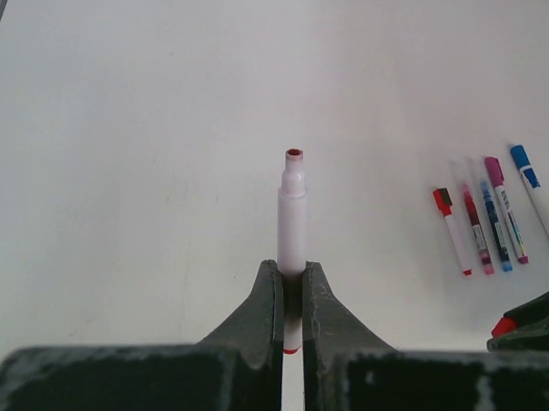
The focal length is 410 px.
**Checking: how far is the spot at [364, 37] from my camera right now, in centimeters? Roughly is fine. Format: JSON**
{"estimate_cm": 56}

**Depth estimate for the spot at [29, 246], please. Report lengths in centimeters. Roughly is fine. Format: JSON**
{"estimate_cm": 38}

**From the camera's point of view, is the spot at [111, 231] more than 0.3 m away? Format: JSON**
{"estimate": true}

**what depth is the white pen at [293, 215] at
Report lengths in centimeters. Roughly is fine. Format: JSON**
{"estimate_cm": 12}

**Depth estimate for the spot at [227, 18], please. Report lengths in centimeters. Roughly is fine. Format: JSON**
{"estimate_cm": 53}

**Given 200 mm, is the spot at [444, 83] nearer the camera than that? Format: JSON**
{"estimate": false}

